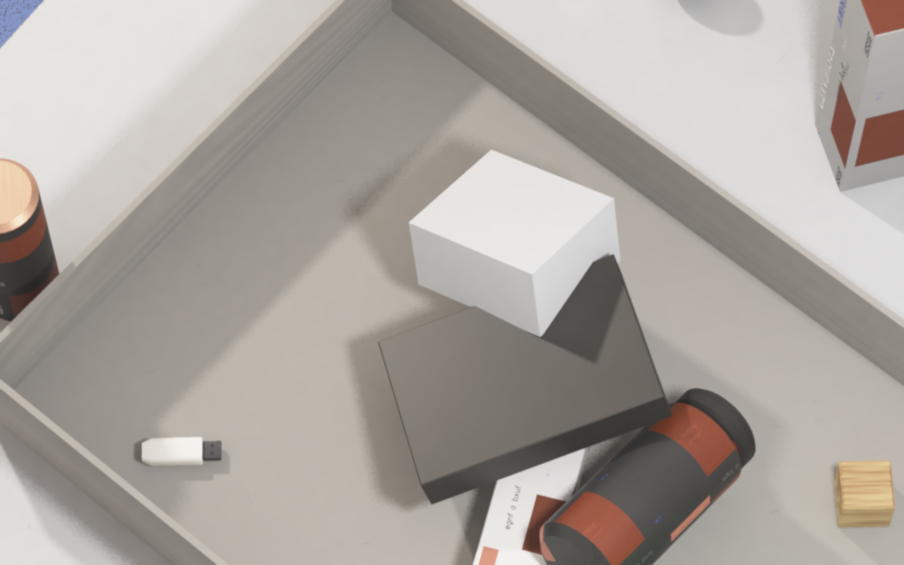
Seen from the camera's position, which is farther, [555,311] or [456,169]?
[456,169]

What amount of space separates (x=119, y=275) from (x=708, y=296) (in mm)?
385

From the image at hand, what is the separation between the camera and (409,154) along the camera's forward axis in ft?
7.091

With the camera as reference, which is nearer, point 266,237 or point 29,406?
point 29,406

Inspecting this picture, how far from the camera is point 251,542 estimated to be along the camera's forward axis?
2037mm

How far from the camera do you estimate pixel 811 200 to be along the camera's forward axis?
2.149 meters

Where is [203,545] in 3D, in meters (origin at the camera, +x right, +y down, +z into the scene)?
(-0.150, 0.159, 1.959)

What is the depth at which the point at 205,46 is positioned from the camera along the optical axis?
220.2 cm

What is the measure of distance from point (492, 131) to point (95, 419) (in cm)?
33.2

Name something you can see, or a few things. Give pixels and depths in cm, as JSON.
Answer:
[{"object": "cube", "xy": [864, 494], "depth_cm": 201.6}, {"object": "jar", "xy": [652, 486], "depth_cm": 196.0}]

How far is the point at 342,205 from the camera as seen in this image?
214.4 cm

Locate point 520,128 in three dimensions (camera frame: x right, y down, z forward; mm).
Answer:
(46, -103, 2170)

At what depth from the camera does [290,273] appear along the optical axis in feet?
6.961

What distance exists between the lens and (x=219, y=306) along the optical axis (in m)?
2.111

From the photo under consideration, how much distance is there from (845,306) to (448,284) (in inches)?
9.99

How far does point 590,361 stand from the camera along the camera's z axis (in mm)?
1999

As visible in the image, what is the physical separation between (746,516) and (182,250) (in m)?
0.410
